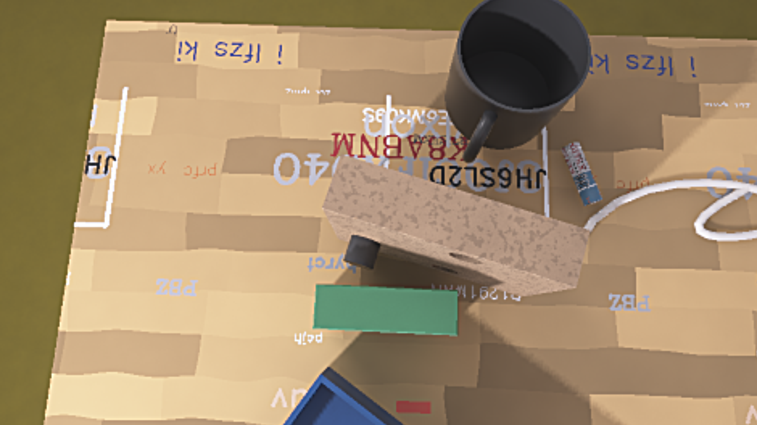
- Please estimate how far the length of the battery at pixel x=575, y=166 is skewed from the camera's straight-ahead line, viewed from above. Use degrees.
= 17
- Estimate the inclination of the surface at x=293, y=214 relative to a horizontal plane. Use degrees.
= 0
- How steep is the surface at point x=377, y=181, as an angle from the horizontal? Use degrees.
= 0
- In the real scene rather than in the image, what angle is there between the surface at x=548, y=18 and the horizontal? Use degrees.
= 90
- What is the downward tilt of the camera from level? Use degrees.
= 78
